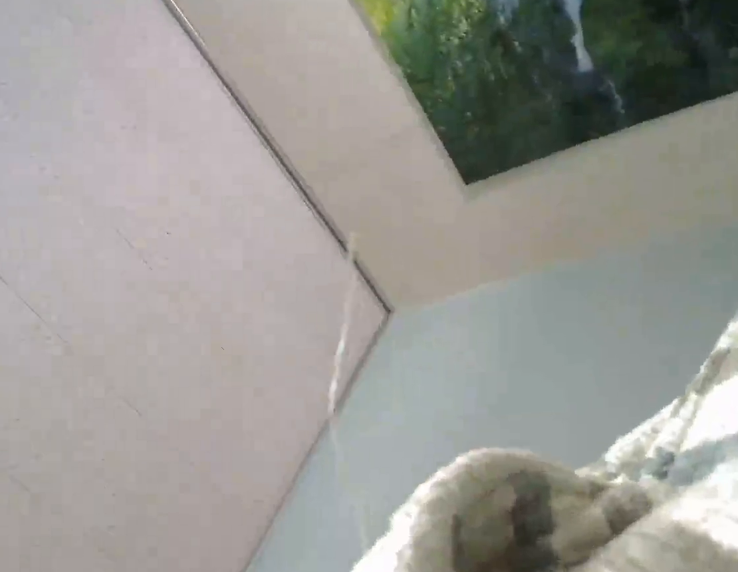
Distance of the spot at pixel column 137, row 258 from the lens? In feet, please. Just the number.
5.2

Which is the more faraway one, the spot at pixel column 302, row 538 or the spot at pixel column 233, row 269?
spot at pixel column 233, row 269

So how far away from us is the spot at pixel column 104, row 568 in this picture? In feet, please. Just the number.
4.3

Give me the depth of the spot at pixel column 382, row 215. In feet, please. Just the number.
6.7

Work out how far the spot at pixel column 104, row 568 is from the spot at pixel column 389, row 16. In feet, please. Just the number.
4.7

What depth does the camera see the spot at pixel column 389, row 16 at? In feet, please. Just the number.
5.4

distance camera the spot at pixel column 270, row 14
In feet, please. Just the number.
5.8

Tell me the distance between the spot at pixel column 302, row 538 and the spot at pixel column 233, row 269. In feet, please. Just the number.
2.5

